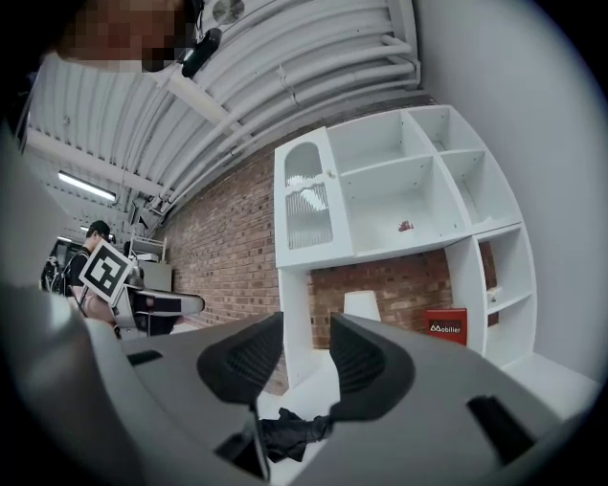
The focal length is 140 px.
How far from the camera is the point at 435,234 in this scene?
0.531m

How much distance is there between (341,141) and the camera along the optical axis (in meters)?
0.682

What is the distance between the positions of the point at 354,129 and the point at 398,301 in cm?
90.6

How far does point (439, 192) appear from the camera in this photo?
0.434 metres

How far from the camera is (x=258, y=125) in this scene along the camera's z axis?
108.6 centimetres

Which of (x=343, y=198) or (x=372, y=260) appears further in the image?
(x=372, y=260)

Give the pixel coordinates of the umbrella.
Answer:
[291,431]

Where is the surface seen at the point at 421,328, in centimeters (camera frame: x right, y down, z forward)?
(57.6, 42.5, 53.0)

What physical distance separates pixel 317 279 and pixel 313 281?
2.6 cm

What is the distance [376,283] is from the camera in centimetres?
67.9

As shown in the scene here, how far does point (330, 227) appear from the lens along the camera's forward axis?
19.64 inches

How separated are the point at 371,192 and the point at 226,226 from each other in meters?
1.285

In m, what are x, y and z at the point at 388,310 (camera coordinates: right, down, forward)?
(0.420, 0.340, 0.626)

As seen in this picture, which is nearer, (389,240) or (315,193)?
(315,193)

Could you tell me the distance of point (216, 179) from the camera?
5.519 feet

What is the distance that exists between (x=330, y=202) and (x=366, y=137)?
51.2 cm

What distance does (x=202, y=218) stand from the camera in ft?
5.300

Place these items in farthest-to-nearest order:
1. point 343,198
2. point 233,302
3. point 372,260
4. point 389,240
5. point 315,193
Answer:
point 233,302
point 372,260
point 389,240
point 315,193
point 343,198
